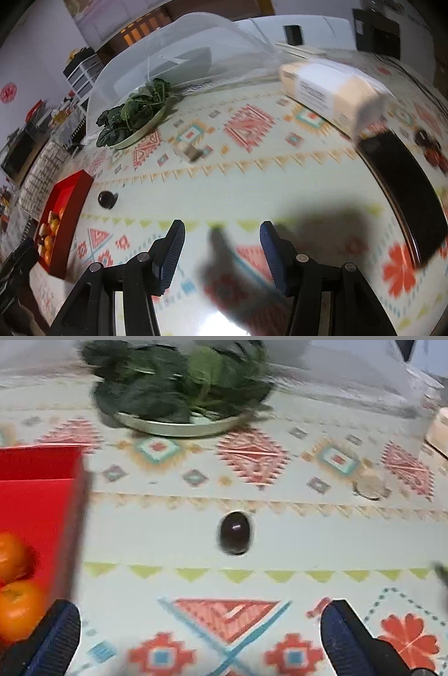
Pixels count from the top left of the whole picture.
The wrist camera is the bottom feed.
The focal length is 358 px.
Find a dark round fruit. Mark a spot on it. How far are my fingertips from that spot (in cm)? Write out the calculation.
Where the fingertips would meet: pixel (200, 599), depth ≈ 13.1 cm
Dark round fruit: pixel (235, 533), depth ≈ 24.0 cm
Forward = object depth − fingertip depth = 24.0 − 13.1 = 10.9 cm
Right of the fingertips ≈ 2.3 cm
Down from the fingertips ≈ -1.7 cm
Straight-line distance = √(forward² + right² + down²) = √(10.9² + 2.3² + (-1.7)²) = 11.3 cm
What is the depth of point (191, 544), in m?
0.254
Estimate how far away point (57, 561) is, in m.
0.195
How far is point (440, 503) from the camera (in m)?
0.316
